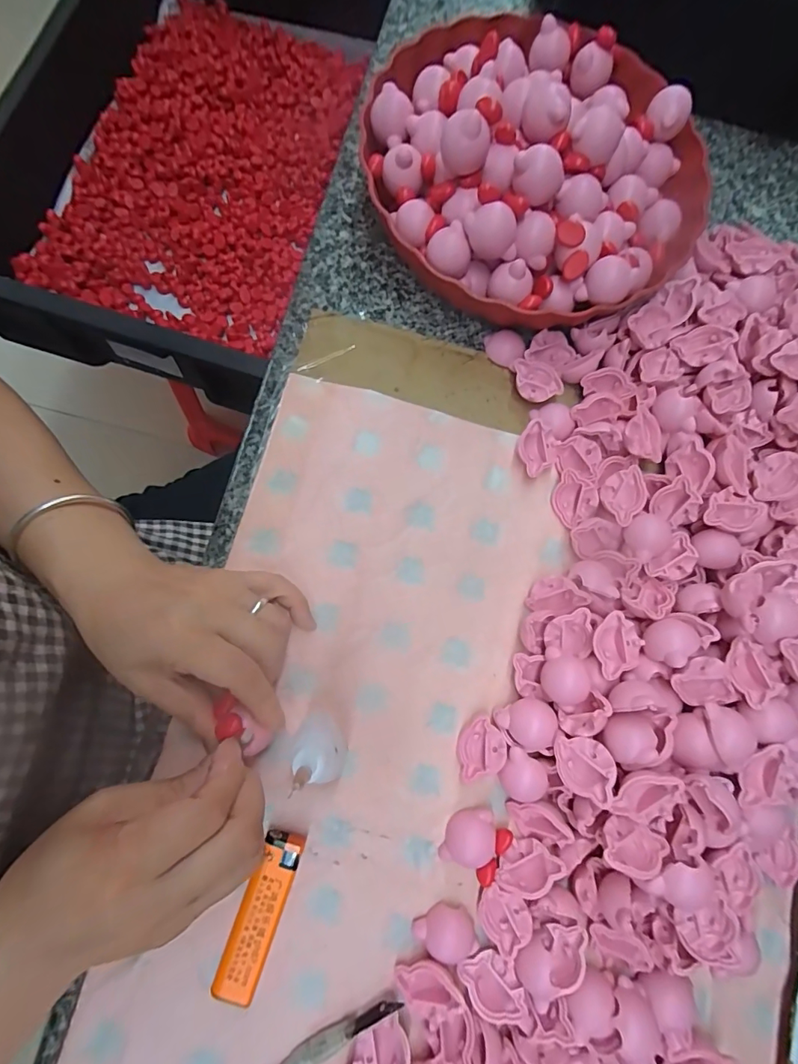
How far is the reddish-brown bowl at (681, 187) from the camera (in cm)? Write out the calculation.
Endpoints: (359, 165), (708, 165)
Real span ≈ 23.6 cm
Span in the image = 708 - 359 = 349 px
Focal length ≈ 460 px
Distance from the camera = focal length * real span / span in the image = 460 * 23.6 / 349 = 31.1 cm
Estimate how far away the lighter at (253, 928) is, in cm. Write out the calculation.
Endpoints: (287, 832), (228, 1003)
Real span ≈ 9.9 cm
Span in the image = sqrt((287 - 228)^2 + (1003 - 832)^2) = 181 px
Distance from the camera = focal length * real span / span in the image = 460 * 9.9 / 181 = 25.2 cm
